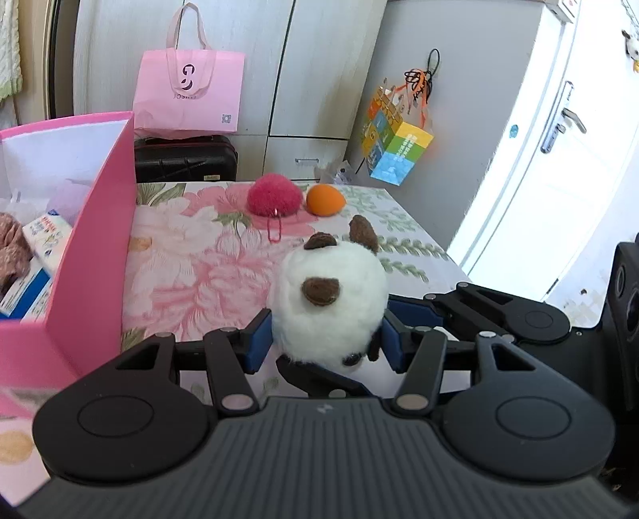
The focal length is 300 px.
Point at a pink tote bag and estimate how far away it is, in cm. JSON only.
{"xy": [187, 92], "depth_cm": 69.0}
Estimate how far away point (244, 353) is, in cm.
10.3
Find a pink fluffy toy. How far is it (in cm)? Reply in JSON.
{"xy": [274, 197], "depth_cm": 33.7}
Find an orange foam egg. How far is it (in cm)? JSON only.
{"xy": [324, 201], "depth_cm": 36.4}
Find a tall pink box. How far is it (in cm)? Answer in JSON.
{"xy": [96, 254], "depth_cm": 14.2}
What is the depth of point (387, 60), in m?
0.918
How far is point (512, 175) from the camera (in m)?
0.632
